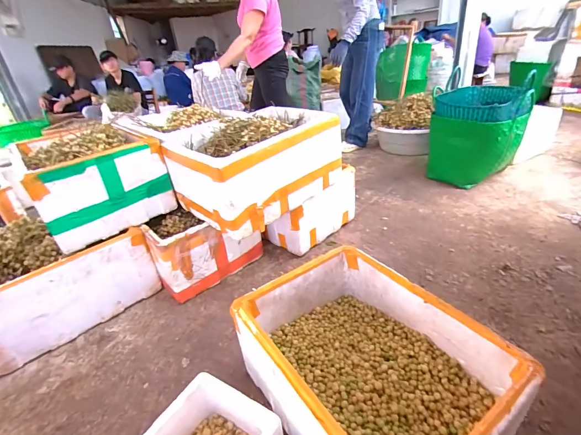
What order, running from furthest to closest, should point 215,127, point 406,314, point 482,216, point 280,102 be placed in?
point 280,102, point 482,216, point 215,127, point 406,314

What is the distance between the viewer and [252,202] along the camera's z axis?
1.081 metres

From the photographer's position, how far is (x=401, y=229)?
1572 mm

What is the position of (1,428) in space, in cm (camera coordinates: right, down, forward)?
(-77.4, 56.7, 85.9)

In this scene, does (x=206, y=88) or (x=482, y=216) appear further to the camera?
(x=206, y=88)

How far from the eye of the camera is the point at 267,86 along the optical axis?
6.102 feet

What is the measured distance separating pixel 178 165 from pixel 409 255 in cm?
103.2

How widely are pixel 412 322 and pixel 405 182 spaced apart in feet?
4.118

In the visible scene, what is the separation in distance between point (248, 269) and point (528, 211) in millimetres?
1403

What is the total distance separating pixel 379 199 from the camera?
6.034 ft

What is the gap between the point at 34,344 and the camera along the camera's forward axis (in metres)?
1.043

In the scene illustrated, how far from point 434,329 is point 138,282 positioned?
1048 mm

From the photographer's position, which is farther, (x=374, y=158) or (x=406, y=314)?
(x=374, y=158)

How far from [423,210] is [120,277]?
1454mm

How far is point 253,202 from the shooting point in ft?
3.552

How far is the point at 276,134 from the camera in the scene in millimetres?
1162

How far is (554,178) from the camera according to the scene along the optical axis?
187.5 centimetres

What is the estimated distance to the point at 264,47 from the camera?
1730 mm

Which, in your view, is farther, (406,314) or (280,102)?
(280,102)

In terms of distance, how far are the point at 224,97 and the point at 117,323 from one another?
1.685 metres

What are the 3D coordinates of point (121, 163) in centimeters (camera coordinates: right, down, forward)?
(-57.8, -18.4, 109.6)

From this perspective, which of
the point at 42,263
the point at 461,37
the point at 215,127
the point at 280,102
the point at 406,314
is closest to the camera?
the point at 406,314

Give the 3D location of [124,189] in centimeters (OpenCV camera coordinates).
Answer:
(-58.8, -10.1, 113.5)
